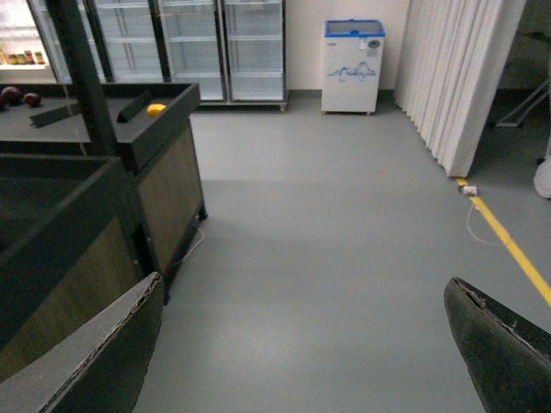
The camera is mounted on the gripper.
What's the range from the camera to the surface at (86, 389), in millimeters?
Roughly 66 mm
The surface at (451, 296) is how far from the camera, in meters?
Roughly 0.096 m
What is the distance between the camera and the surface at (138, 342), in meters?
Roughly 0.083 m
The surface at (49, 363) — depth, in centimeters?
Roughly 6.5 cm
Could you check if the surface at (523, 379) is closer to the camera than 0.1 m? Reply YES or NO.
YES
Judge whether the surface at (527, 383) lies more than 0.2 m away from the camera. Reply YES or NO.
NO
